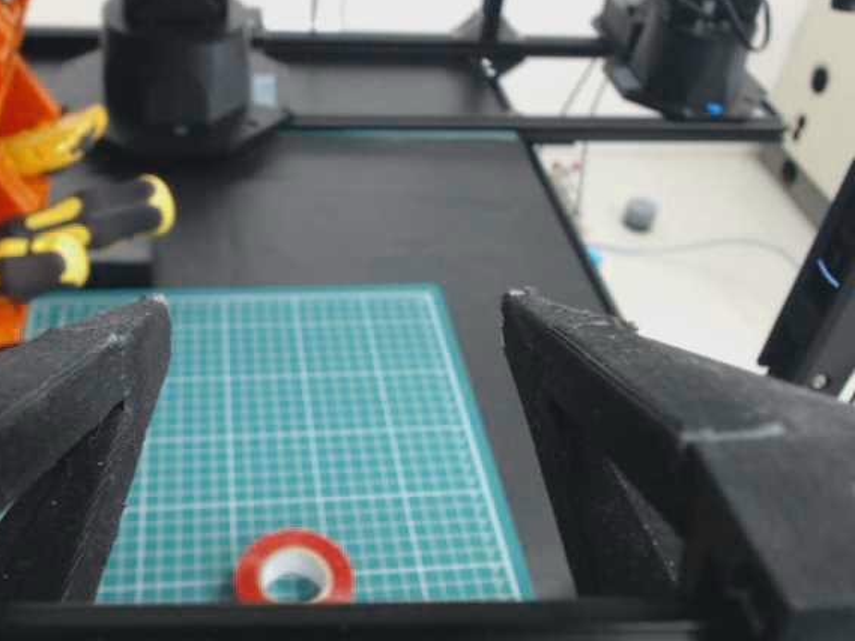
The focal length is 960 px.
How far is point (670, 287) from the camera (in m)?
2.000
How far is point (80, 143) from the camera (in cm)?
50.7
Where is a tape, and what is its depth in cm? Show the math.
Position in the image: (289, 554)
Opposite edges: (238, 566), (350, 566)
Span in pixels = 350 - 238 = 112 px
Physical span ≈ 5.8 cm
Distance from the camera = focal length * physical span / span in pixels = 960 * 5.8 / 112 = 49.7 cm
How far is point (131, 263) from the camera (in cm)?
69.4
